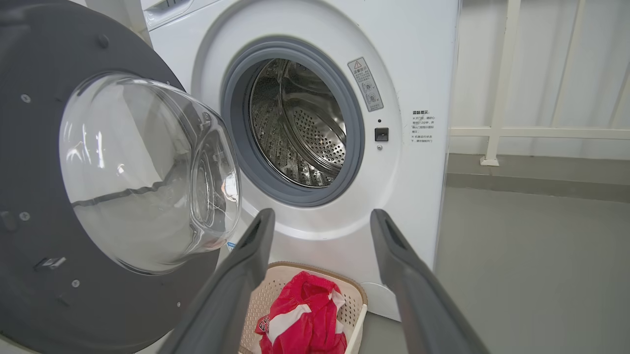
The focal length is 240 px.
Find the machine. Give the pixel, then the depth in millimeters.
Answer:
(418, 74), 334 millimeters

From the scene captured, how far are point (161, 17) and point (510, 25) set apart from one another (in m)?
1.215

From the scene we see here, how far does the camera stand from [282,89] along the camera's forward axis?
870mm

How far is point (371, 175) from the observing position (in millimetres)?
463

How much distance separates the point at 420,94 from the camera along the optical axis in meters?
0.344

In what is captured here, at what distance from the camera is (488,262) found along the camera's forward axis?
74.8 centimetres

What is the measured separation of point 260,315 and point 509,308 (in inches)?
25.60

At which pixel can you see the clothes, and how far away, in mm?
(299, 314), 529 mm

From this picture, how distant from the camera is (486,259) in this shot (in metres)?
0.763

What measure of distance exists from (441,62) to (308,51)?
21.3 centimetres

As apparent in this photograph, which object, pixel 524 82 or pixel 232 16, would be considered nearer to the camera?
pixel 232 16

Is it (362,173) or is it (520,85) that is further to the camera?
(520,85)

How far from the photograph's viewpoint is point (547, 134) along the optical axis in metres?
1.040

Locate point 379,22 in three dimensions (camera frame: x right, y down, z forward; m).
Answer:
(0.092, -0.243, 0.327)

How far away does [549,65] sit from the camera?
98.1 centimetres

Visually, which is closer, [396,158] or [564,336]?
[396,158]

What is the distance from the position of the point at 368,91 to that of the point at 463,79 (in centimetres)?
105.9

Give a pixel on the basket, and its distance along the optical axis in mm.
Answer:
(362,297), 528 mm

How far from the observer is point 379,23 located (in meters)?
0.328

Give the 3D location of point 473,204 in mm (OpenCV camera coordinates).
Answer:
(704, 30, 1038)
